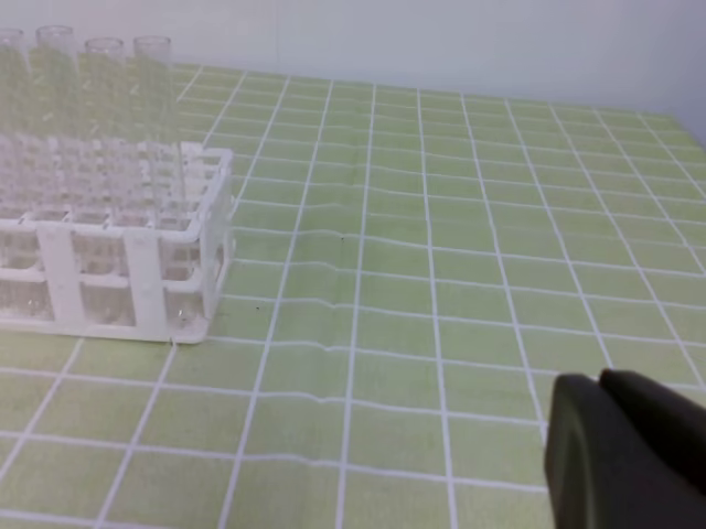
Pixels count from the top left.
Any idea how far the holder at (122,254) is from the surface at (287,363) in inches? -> 4.6 in
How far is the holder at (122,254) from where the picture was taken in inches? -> Around 15.4 in.
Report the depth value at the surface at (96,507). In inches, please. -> It's roughly 12.4 in from the lens.
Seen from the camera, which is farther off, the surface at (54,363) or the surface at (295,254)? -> The surface at (295,254) is the farther one.
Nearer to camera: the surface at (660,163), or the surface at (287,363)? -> That would be the surface at (287,363).
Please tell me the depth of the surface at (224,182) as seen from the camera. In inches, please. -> Roughly 17.3 in.
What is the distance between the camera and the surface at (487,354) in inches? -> It's roughly 17.3 in from the lens.
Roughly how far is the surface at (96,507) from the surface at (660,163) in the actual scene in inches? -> Somewhere around 26.6 in.
